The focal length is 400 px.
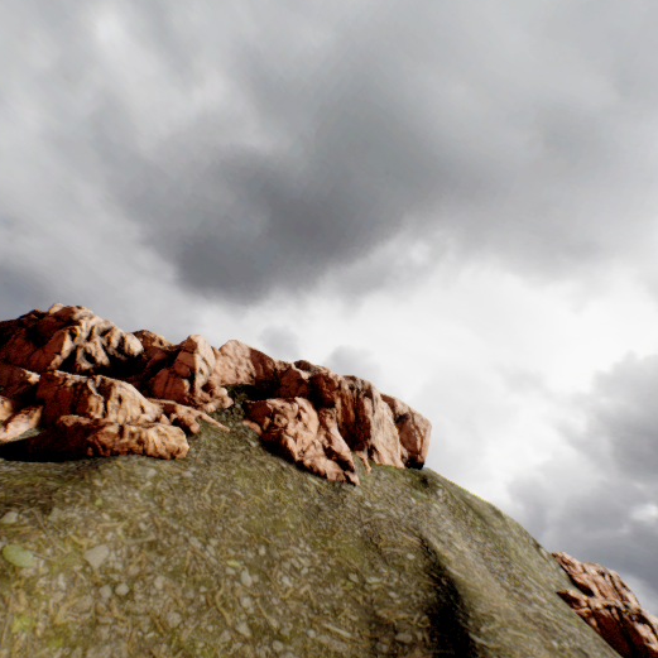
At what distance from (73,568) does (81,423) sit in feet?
46.3

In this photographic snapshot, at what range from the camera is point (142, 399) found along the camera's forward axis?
4176 cm

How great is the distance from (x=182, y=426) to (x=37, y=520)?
62.5ft

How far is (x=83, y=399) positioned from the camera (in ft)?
123

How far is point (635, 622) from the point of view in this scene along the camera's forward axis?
138 feet

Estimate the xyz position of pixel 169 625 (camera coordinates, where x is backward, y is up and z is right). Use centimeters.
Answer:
(-1949, -1494, -795)

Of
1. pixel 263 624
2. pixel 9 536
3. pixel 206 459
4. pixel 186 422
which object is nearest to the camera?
pixel 9 536

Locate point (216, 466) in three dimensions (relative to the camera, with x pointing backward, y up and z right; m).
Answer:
(-35.36, -12.45, -10.00)

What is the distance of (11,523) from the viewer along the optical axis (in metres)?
19.7

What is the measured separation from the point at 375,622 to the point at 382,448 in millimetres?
33817

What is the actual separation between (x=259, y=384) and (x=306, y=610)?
35.8 m

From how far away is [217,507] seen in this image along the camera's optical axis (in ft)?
99.0

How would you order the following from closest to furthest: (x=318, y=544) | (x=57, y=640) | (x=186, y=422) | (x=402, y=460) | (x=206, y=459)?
(x=57, y=640), (x=318, y=544), (x=206, y=459), (x=186, y=422), (x=402, y=460)

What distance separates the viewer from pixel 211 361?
53.2 meters

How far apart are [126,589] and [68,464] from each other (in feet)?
38.9

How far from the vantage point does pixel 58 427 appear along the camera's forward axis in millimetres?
30705

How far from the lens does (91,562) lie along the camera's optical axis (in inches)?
799

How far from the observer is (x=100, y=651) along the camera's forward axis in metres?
16.8

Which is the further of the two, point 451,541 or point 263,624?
point 451,541

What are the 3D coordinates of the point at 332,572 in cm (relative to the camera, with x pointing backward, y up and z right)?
(-2879, -1801, 28)

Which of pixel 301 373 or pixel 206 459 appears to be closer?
pixel 206 459

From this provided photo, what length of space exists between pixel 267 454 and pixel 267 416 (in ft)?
20.9

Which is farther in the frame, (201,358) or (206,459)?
(201,358)
